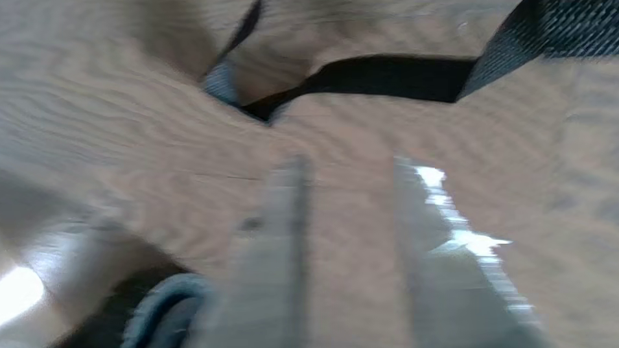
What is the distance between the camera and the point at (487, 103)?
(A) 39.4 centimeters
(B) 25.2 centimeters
(B) 25.2 centimeters
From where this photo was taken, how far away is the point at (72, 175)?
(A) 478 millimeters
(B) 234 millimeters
(A) 478 millimeters
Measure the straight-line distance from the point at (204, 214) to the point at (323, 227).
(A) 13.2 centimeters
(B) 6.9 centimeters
(A) 13.2 centimeters
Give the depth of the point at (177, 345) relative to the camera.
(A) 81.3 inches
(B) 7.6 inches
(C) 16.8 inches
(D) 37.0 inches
(C) 16.8 inches
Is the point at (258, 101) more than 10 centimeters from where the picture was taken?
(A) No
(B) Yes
(B) Yes
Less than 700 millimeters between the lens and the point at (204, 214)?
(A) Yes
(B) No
(A) Yes
